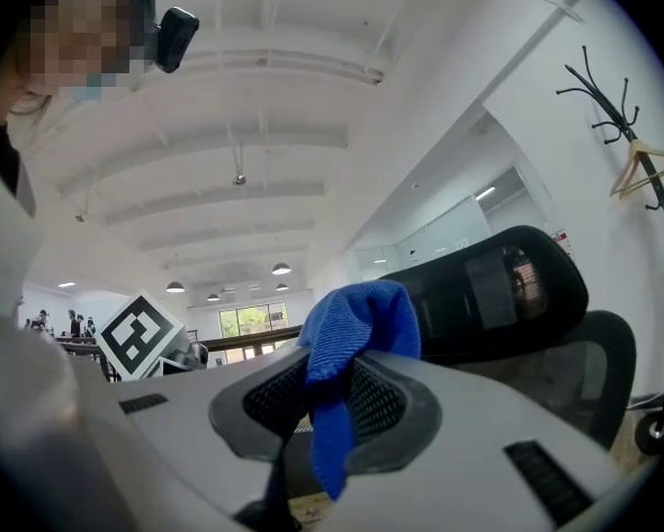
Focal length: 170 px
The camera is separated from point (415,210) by 372 cm.
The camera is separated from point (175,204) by 269 cm.
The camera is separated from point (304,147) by 248 cm.
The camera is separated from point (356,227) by 275 cm.
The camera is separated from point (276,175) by 298 cm.
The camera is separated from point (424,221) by 358 cm.
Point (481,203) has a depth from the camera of 238 cm.
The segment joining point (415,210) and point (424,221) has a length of 36 cm.
